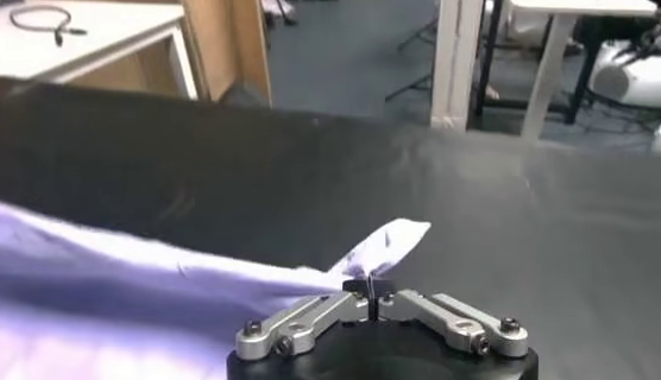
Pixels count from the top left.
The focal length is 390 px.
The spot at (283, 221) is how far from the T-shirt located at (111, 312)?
~0.166 m
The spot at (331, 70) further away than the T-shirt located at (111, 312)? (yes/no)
yes
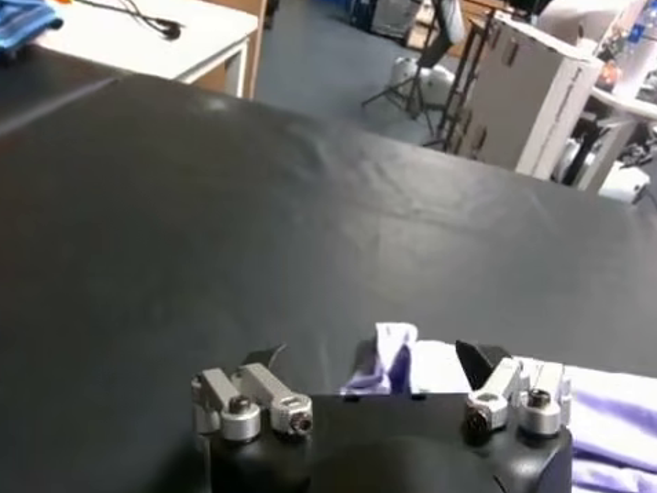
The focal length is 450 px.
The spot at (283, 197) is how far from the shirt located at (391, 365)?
~0.194 m
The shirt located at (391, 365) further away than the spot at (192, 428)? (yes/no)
yes
